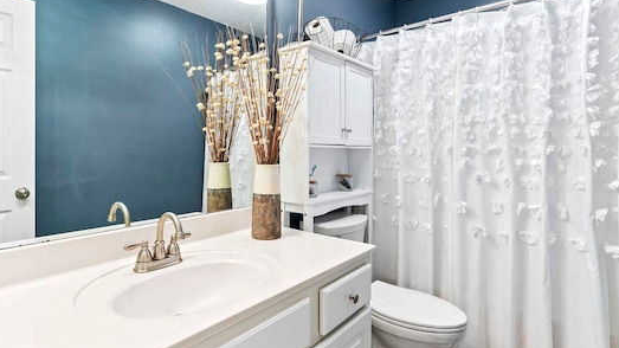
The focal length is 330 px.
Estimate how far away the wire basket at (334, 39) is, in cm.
184.1
